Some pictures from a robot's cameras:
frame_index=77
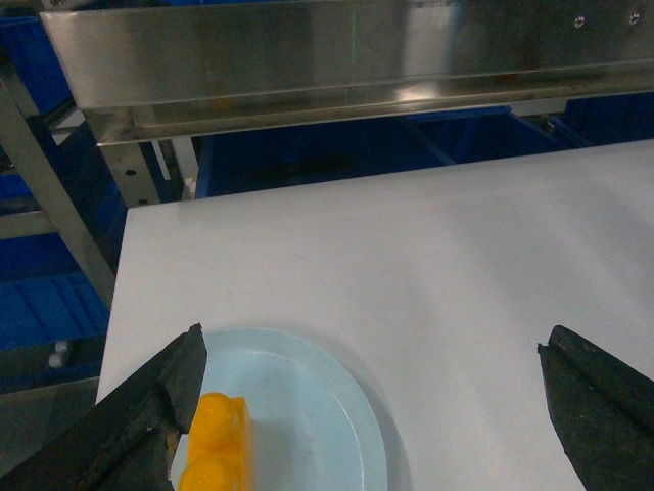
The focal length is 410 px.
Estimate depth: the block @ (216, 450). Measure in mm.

204

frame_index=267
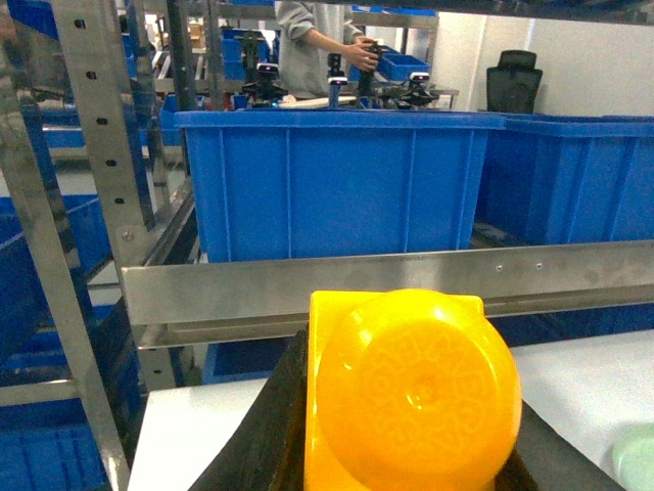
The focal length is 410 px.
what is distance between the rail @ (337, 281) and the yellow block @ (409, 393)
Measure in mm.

408

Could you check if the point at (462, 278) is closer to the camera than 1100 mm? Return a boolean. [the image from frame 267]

True

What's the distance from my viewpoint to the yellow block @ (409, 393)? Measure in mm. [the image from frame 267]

62

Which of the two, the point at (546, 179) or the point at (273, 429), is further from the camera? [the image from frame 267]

point at (546, 179)

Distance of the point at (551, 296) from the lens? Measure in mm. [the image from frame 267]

561

